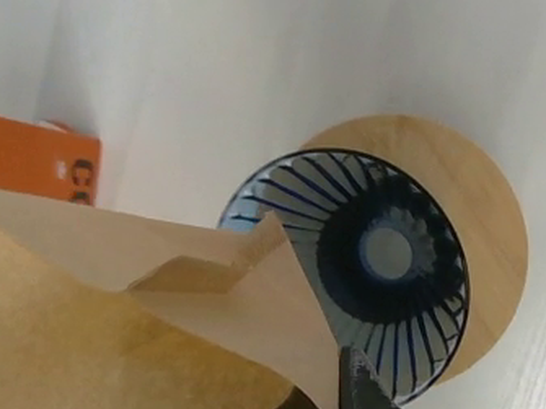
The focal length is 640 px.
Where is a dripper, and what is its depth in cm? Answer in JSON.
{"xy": [362, 276], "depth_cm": 28.9}
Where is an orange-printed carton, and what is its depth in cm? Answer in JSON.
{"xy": [12, 162], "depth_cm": 32.8}
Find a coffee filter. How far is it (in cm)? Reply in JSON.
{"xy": [61, 333], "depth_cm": 14.9}
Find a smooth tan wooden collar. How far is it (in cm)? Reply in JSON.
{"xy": [484, 211], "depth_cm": 26.5}
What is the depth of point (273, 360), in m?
0.135
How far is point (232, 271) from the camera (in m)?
0.160
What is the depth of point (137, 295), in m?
0.146
